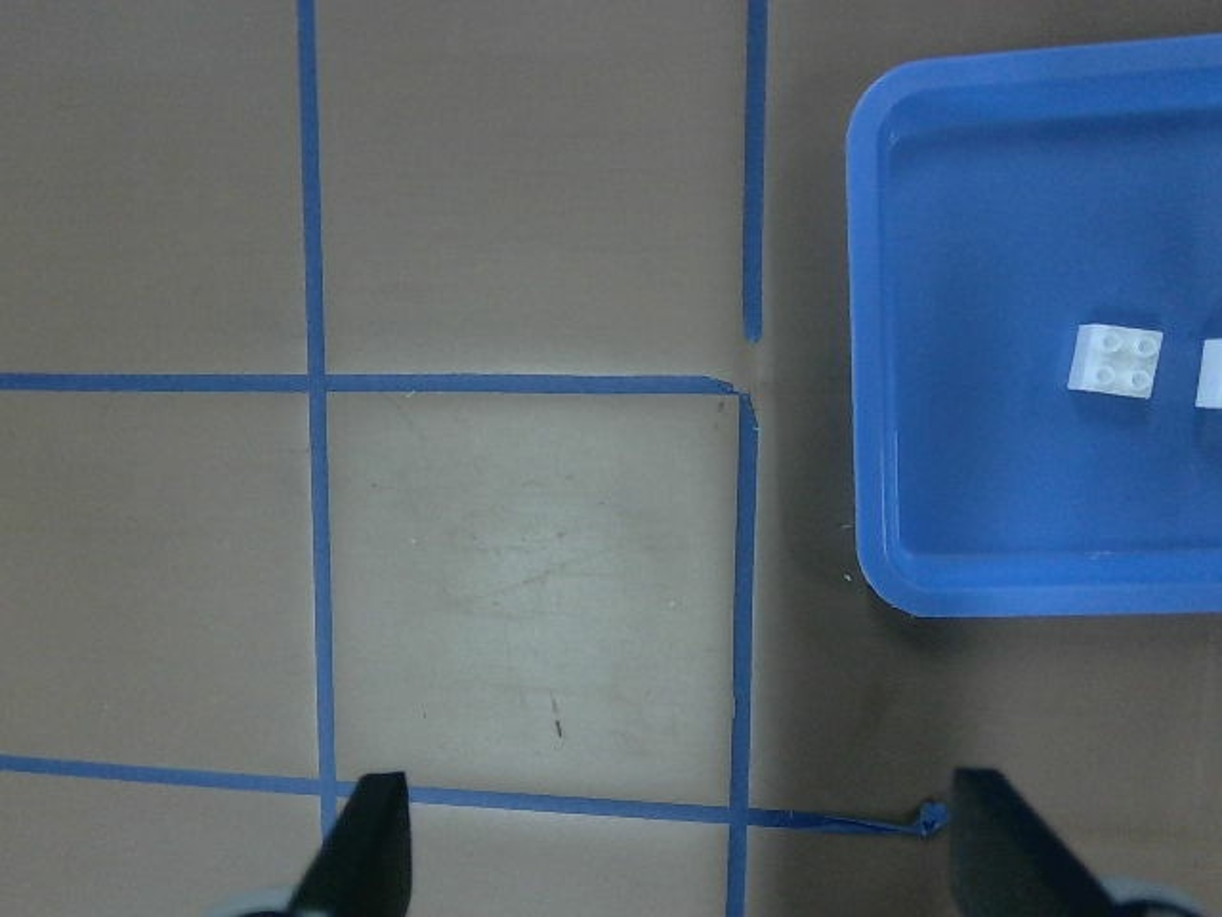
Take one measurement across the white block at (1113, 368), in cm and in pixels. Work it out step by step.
True size ≈ 3.2 cm
Edges: (1110, 394), (1119, 328)
Size in the image = √((1119 - 1110)² + (394 - 328)²) = 67 px
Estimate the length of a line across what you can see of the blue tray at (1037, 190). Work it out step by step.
True size ≈ 26.3 cm
Edges: (1033, 51), (1044, 613)
Size in the image = √((1044 - 1033)² + (613 - 51)²) = 562 px
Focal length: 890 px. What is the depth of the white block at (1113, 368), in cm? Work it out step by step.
Distance from the camera = focal length · true size / size in the image = 890 · 3.2 / 67 = 42.5 cm
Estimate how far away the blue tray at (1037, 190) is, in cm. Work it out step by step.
Distance from the camera = focal length · true size / size in the image = 890 · 26.3 / 562 = 41.6 cm
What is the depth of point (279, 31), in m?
0.480
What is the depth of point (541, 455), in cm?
48.7
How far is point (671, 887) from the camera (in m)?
0.504
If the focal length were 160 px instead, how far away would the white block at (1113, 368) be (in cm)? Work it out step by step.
Distance from the camera = focal length · true size / size in the image = 160 · 3.2 / 67 = 7.6 cm
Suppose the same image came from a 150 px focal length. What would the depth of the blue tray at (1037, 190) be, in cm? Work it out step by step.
Distance from the camera = focal length · true size / size in the image = 150 · 26.3 / 562 = 7.0 cm
